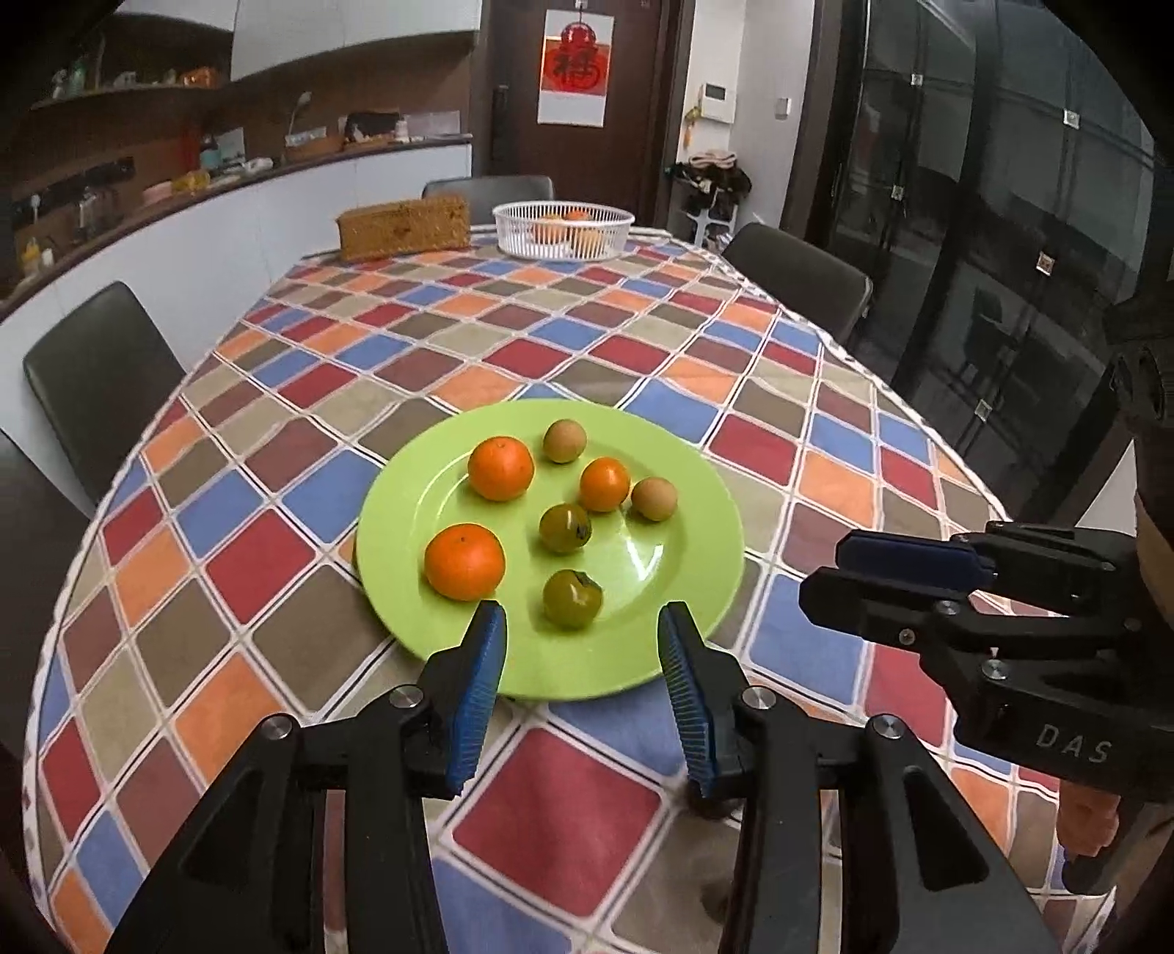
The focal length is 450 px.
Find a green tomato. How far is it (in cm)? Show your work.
Location: (572, 597)
Endpoints: (546, 583), (595, 615)
Size in pixels = √((595 − 546)² + (615 − 583)²) = 59 px
Actual size ≈ 2.8 cm
Distance from the camera = focal length × actual size ÷ size in pixels = 450 × 2.8 ÷ 59 = 21.4 cm
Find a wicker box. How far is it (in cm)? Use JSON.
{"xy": [413, 223], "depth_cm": 68.0}
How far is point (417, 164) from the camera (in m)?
1.321
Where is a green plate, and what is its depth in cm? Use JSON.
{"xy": [687, 558], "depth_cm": 24.7}
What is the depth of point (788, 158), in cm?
135.1
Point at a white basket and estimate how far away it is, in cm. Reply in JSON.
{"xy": [532, 230], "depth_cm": 66.0}
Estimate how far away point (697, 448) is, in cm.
34.1
